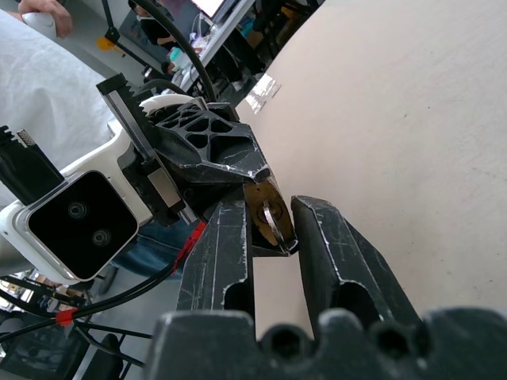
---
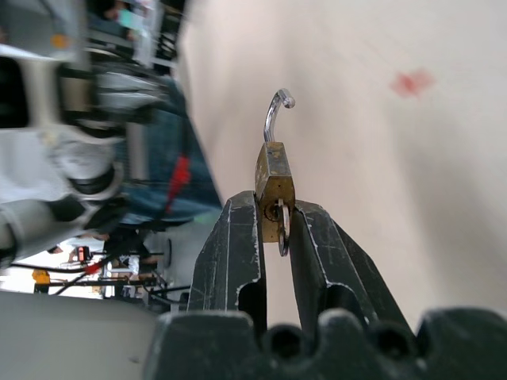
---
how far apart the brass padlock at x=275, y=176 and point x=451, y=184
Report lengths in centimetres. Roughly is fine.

9cm

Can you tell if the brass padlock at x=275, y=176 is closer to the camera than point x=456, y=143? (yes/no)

yes

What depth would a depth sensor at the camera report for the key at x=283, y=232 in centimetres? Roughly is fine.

9cm

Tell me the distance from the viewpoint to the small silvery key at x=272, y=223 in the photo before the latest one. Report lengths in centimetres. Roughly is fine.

10cm

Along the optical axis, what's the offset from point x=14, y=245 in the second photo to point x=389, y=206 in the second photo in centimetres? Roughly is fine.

-18cm

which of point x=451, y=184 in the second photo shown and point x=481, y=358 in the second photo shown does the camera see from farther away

point x=451, y=184 in the second photo shown

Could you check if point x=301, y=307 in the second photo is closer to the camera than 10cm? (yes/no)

yes

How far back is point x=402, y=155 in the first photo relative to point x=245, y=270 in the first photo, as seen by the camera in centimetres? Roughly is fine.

16cm

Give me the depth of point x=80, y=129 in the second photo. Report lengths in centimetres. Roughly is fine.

19cm

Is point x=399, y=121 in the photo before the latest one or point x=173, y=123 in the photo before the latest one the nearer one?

point x=173, y=123 in the photo before the latest one

